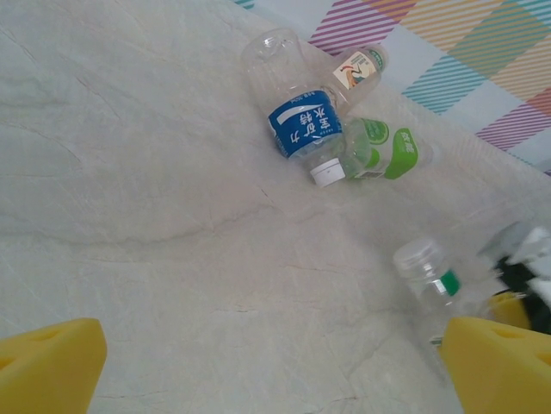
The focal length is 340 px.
Find out if the blue-label bottle at x=302, y=125 is farther than 27 inches from the camera
no

distance from camera to the surface at x=209, y=234 (inches)? A rough figure will do. Use a full sentence.
From the lens, the surface at x=209, y=234 is about 11 inches away.

Work out how far the surface at x=222, y=318 is from the blue-label bottle at x=302, y=125. Use inches. A rough figure will do. Use a full sentence.
The vector from the surface at x=222, y=318 to the blue-label bottle at x=302, y=125 has a length of 7 inches.

